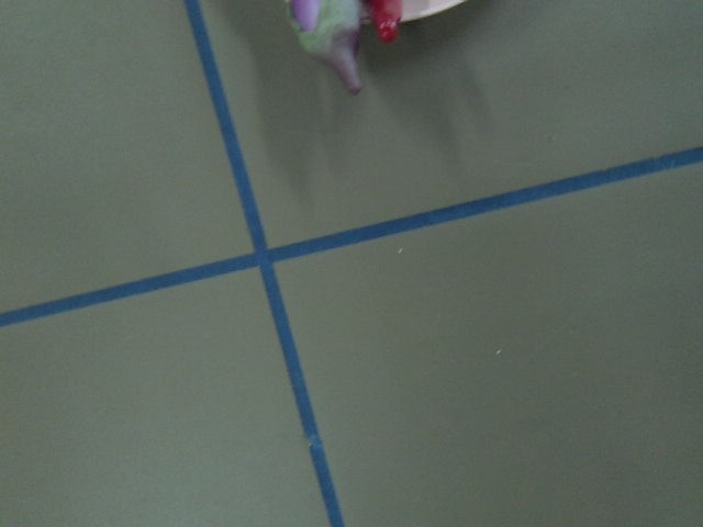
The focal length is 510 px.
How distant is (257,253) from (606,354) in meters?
0.25

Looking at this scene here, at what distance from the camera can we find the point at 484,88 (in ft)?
1.13

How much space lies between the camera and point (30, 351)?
0.38 meters

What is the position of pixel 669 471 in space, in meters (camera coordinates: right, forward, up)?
(0.226, 0.362, -0.146)

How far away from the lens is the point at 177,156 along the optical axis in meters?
0.36

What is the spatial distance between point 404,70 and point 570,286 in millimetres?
186

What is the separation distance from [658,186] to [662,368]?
125 mm

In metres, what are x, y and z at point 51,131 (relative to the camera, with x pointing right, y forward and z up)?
(-0.217, 0.367, 0.098)

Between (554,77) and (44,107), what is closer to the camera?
(554,77)

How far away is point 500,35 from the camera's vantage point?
0.34 meters

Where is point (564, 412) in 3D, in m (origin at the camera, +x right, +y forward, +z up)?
(0.150, 0.361, -0.103)

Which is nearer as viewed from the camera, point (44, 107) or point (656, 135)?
point (656, 135)

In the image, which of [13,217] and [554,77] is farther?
[13,217]

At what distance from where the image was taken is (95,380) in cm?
37.9

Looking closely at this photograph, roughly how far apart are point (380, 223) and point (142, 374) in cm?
20.8

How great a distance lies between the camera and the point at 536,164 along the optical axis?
0.34 meters

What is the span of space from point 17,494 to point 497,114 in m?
0.45

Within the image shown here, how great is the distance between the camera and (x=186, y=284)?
0.37m

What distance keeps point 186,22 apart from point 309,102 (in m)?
0.10

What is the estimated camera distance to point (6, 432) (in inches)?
15.12

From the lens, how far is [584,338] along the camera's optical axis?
0.35 metres
